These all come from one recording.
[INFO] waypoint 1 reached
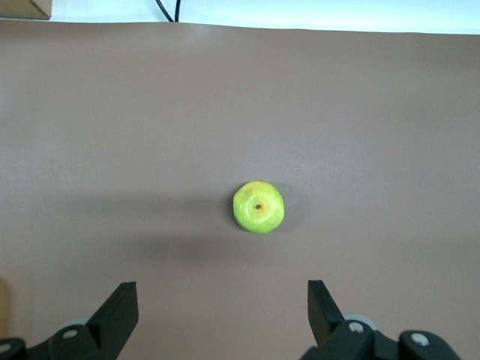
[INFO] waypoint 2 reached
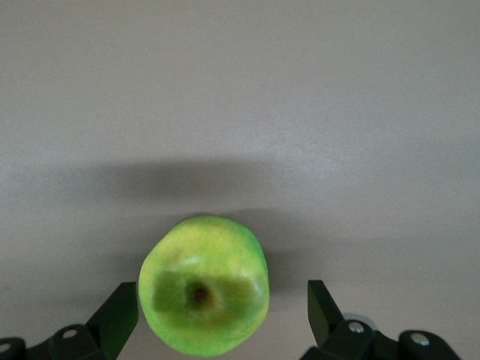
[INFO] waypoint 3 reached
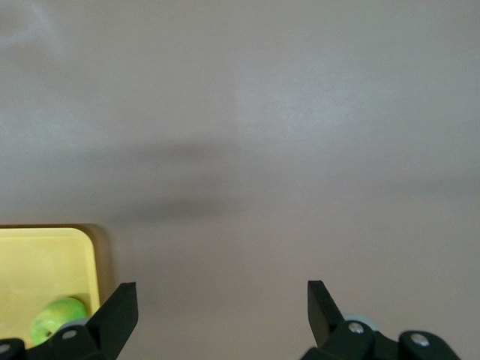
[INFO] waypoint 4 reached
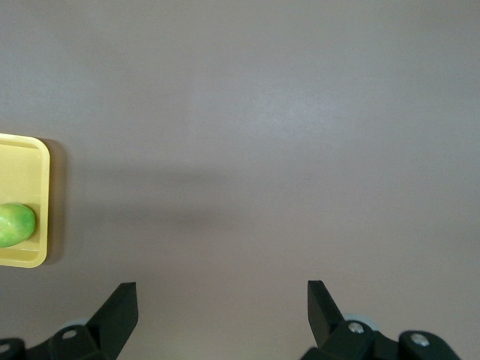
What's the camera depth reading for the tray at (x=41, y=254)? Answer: ~0.575m
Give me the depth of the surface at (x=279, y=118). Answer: ~0.575m
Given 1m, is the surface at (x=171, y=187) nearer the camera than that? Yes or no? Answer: yes
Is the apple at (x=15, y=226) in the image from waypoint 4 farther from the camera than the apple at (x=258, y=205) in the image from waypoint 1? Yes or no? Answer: yes
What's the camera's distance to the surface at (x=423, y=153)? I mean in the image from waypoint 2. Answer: ~0.223m
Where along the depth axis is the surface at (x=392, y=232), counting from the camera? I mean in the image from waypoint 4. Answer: ~0.611m
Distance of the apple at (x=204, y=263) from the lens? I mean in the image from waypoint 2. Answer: ~0.163m
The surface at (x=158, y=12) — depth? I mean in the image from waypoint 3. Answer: ~0.456m
